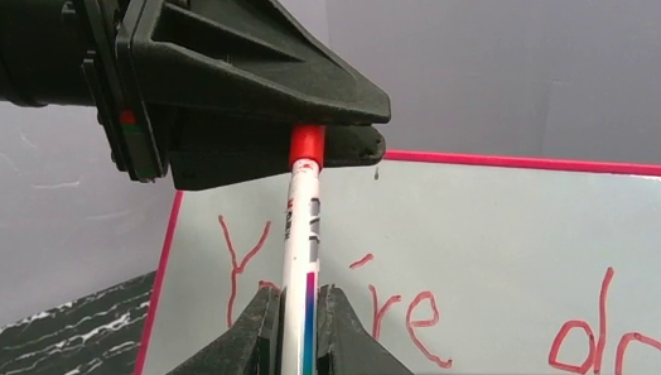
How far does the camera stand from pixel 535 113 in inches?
26.69

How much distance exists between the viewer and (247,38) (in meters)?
0.184

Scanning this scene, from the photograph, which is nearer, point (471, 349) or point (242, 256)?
point (471, 349)

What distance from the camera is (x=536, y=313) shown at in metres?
0.279

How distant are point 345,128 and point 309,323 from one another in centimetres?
8.5

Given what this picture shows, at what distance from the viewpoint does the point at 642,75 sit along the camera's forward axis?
0.572 m

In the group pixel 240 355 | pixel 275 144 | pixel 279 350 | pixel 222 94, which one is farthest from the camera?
pixel 275 144

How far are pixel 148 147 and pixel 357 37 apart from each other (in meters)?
0.747

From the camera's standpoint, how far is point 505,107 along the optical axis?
71.0cm

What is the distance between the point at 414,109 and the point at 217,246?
53.9 centimetres

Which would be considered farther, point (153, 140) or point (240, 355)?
point (153, 140)

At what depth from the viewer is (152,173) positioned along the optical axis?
0.199 meters

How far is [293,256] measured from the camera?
14.7cm

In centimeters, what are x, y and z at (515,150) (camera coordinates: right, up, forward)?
(23.9, 4.6, 71.4)

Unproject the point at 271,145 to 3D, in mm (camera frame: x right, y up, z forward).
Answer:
(-21, 14, 194)

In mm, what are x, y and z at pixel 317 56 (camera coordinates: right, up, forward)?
(-5, 45, 194)

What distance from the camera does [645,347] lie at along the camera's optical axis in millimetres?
258

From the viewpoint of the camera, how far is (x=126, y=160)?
19.6 cm

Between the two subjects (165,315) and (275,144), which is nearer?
(275,144)

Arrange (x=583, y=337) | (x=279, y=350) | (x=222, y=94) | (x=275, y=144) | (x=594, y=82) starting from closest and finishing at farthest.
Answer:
(x=279, y=350), (x=222, y=94), (x=275, y=144), (x=583, y=337), (x=594, y=82)

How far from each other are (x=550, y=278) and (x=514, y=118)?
1.500 feet

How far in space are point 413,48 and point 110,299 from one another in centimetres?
54.5

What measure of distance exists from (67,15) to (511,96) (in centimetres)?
62.0
